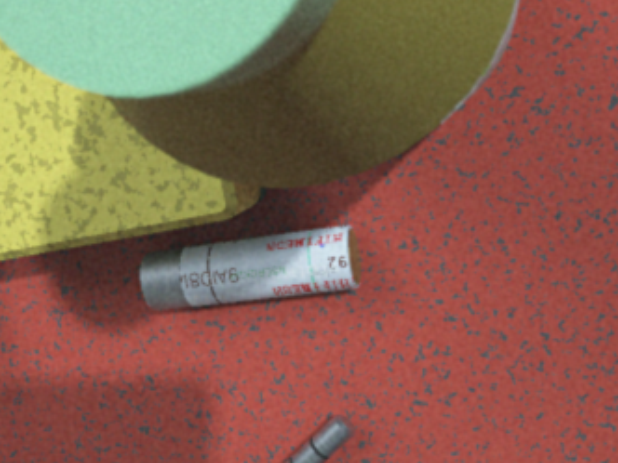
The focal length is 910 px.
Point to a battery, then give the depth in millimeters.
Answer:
[252,268], 205 millimeters

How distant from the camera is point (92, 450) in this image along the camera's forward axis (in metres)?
0.238

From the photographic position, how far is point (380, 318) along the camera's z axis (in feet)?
0.707

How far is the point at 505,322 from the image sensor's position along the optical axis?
0.688 feet

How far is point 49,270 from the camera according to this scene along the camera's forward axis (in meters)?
0.231

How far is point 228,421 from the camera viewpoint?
228mm

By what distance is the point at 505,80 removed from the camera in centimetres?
20.1
